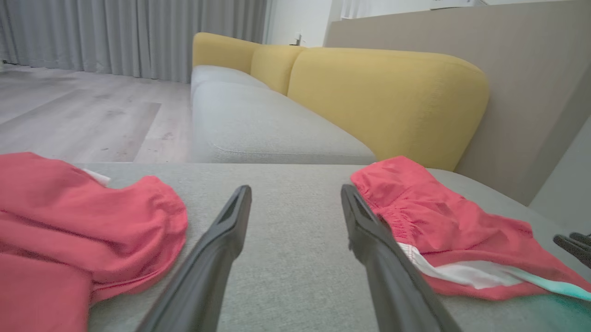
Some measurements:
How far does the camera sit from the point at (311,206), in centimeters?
Approximately 30.7cm.

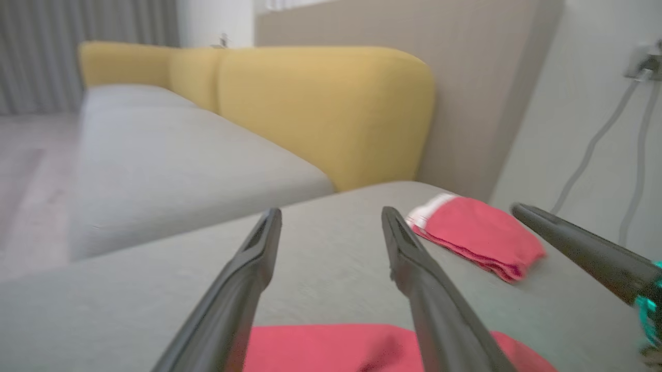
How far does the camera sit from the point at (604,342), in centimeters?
Approximately 26.4cm.

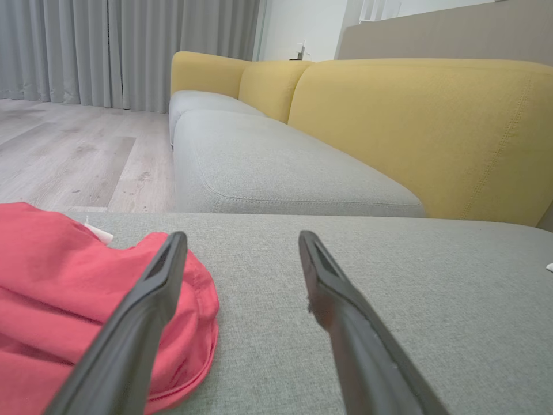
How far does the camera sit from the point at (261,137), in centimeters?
Approximately 90.9cm.

